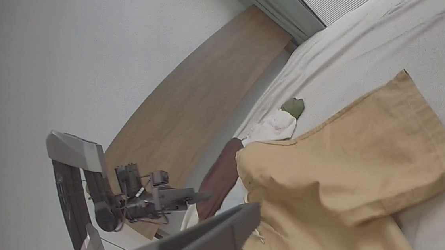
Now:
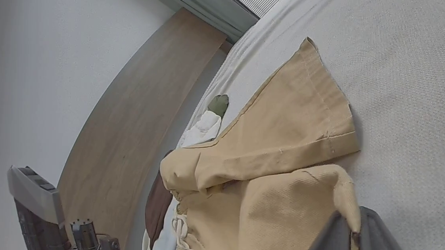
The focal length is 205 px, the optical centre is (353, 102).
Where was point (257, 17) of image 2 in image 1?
[324, 24]
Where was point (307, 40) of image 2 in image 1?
[404, 72]
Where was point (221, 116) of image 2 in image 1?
[296, 118]
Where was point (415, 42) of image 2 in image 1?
out of view
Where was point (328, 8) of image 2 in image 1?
[419, 42]
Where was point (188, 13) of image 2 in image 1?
[258, 11]
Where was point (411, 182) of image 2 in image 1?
out of view
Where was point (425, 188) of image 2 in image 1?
out of view
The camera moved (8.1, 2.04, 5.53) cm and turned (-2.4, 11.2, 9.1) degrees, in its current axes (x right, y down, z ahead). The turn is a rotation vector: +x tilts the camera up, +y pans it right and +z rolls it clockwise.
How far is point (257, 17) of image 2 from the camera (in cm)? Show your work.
Match in image 1: (324, 24)
Lens distortion: too large to triangulate
Depth ≈ 126.9 cm
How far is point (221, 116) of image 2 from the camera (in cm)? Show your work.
Match in image 1: (296, 118)
Lens distortion: too large to triangulate
Depth ≈ 47.7 cm
